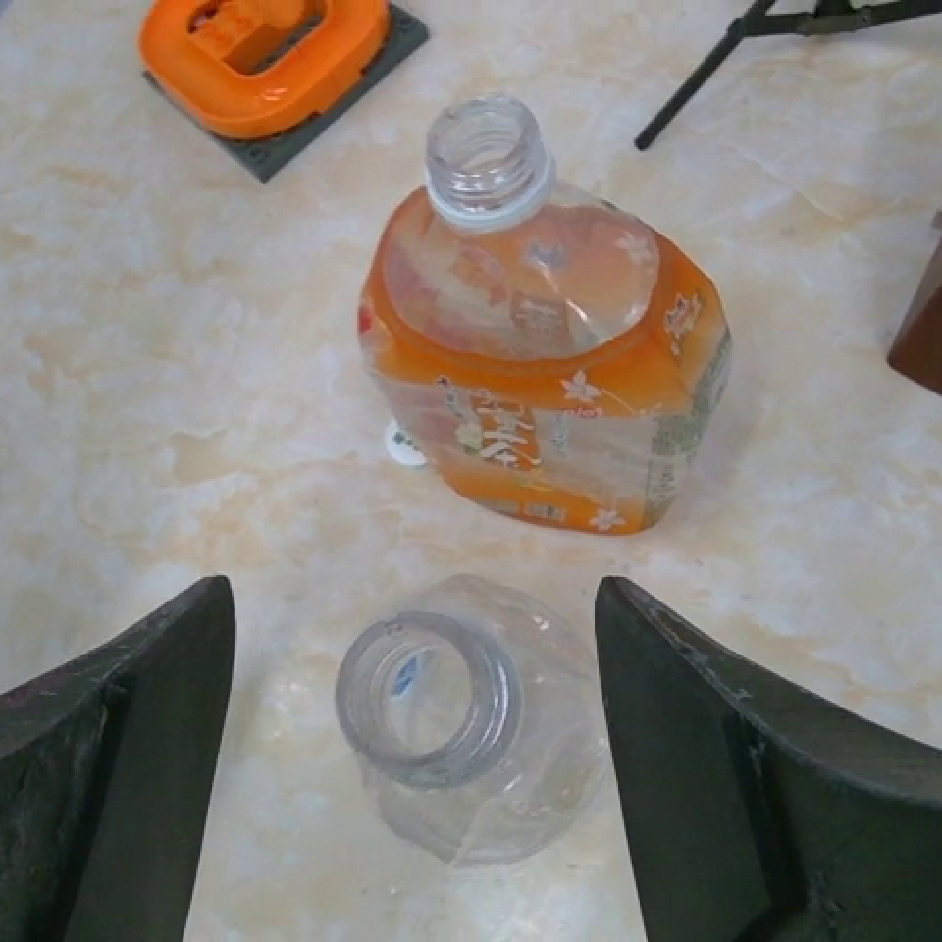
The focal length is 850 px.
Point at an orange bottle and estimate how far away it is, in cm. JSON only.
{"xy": [544, 338], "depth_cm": 22.6}
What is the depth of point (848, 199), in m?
0.382
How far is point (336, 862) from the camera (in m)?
0.333
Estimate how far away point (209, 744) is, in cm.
12.9
